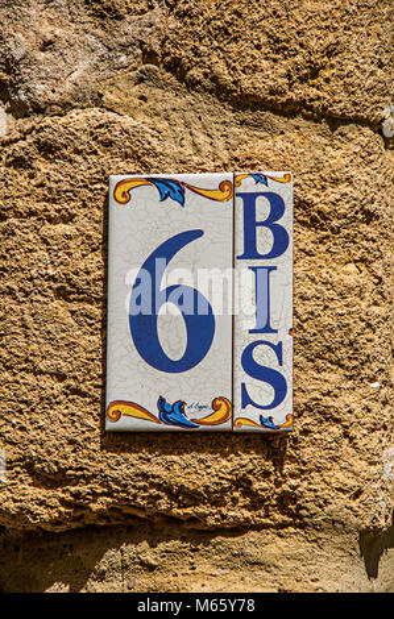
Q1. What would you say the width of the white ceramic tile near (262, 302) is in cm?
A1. 3 cm

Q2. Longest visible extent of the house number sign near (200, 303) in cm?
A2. 15 cm

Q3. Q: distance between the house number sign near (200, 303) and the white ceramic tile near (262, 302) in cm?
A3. 4 cm

